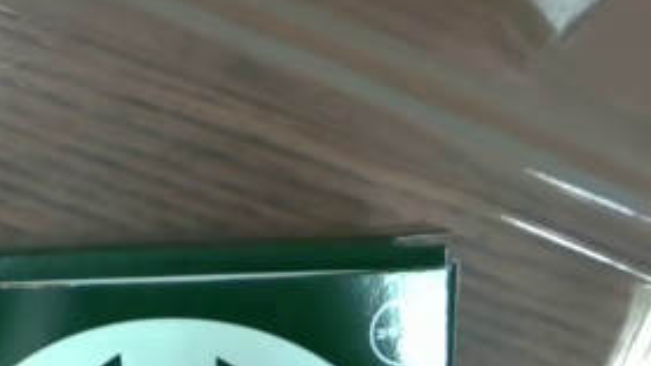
the spot at pixel (99, 120) z distance from camera	4.1 inches
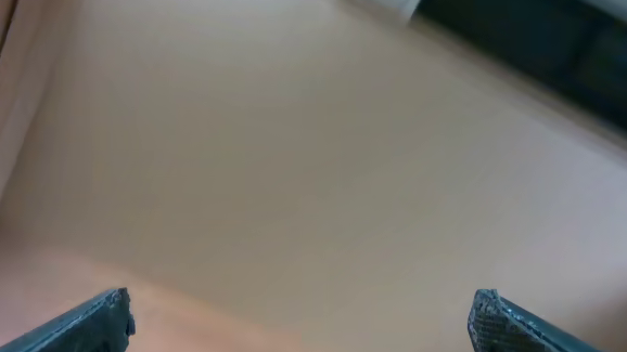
the spot at pixel (239, 304) z distance from camera	31.9 inches
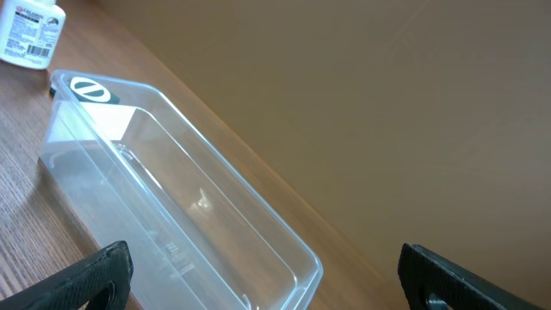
the spot at pixel (26, 91) z distance from camera	14.3 inches
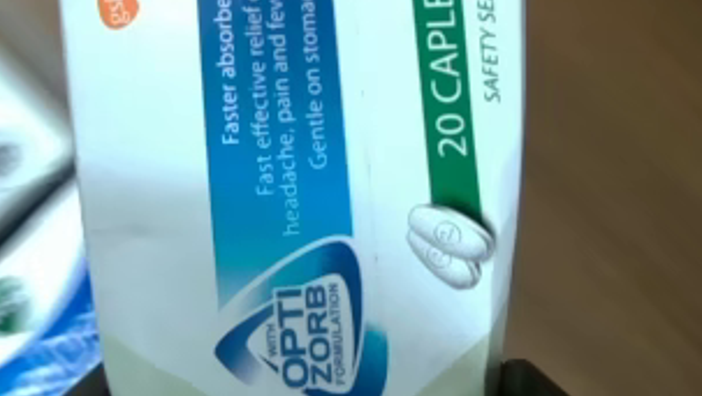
the spot at pixel (457, 362) z distance from camera	3.0 inches
